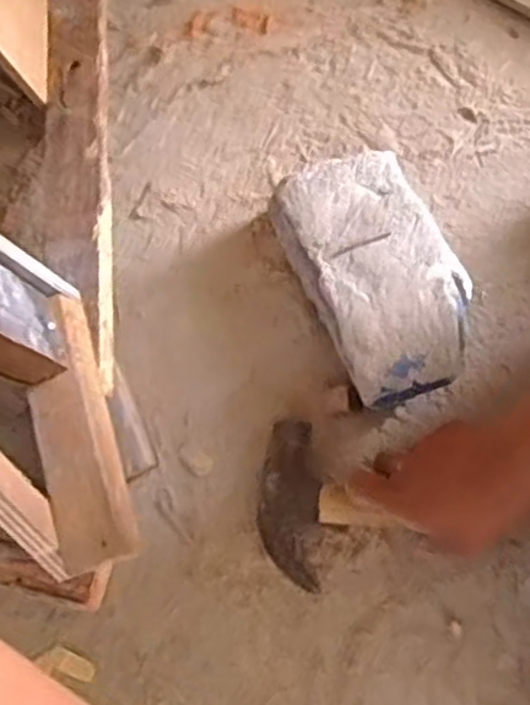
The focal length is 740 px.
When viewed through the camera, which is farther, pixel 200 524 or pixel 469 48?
pixel 469 48

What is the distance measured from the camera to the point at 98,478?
0.56m

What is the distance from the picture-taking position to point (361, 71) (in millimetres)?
698

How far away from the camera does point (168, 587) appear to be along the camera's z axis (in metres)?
0.62

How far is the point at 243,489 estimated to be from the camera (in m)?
0.62

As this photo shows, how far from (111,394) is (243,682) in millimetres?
238

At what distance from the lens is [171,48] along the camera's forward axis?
72.3 cm

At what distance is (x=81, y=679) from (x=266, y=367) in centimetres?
27.3

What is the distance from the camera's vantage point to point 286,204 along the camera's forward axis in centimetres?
60.3

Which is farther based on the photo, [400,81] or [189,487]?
[400,81]

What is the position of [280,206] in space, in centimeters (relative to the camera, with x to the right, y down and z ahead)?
(1.3, -12.1, 60.6)

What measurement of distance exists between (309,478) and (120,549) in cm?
14.8

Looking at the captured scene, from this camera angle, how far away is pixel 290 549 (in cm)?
57.7

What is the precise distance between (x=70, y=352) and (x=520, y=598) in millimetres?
383

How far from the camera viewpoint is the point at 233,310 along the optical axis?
66.7cm

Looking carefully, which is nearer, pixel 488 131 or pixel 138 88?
pixel 488 131

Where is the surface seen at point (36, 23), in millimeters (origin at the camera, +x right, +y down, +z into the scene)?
(-203, -296, 673)

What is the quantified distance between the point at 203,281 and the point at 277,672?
1.043ft

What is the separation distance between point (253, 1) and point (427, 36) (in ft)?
0.60

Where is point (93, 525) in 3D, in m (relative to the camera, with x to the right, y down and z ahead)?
(-0.112, 0.114, 0.542)

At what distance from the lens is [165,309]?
67.0cm
